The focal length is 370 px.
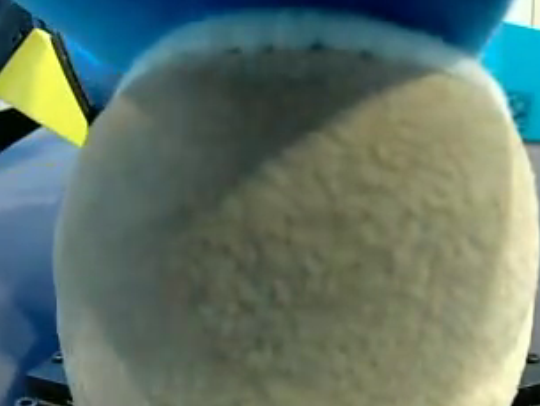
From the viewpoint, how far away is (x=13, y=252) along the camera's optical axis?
0.214 m

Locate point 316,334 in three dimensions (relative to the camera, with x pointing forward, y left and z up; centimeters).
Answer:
(4.3, -0.5, -1.6)

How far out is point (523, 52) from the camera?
1.060 ft

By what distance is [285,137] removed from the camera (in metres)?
0.044

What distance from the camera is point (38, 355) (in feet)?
0.456

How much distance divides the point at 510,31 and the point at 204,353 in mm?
434

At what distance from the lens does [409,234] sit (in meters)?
0.043

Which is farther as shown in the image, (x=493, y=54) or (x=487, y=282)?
(x=493, y=54)

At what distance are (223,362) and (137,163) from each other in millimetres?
28

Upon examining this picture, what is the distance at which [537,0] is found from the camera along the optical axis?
1.754 meters

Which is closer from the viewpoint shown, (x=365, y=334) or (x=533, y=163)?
(x=365, y=334)

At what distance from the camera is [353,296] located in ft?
0.140

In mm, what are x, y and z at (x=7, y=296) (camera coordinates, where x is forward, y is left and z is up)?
(174, 155, -54)

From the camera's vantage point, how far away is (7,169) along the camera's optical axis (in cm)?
36.5

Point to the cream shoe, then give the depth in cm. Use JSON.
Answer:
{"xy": [300, 296], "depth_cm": 4.3}

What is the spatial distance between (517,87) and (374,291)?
1.404 ft
